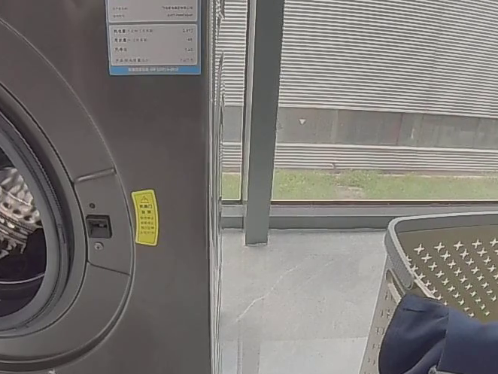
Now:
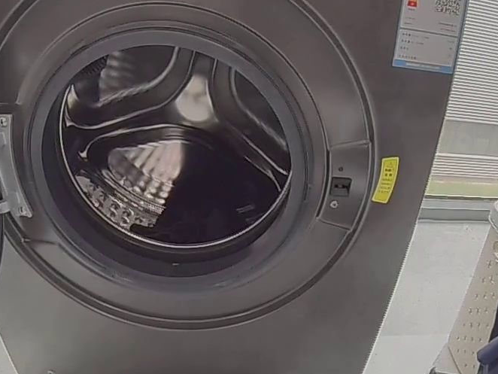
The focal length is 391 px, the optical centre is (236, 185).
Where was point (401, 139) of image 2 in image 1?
[150, 166]
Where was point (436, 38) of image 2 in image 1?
[165, 28]
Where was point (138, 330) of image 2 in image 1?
out of view
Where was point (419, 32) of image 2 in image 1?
[138, 25]
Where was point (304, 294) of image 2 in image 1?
[103, 342]
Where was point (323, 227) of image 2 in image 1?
[97, 271]
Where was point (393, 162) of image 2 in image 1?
[148, 196]
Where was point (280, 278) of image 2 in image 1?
[73, 324]
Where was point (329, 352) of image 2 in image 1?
out of view
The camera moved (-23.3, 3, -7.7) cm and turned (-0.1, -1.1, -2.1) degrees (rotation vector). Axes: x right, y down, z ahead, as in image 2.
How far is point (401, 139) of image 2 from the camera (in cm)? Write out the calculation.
Same point in image 1: (150, 166)
Lens distortion: too large to triangulate
Depth by eye ≈ 38.7 cm
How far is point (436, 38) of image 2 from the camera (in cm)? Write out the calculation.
Same point in image 1: (165, 28)
Lens distortion: too large to triangulate
Depth by eye ≈ 33.7 cm
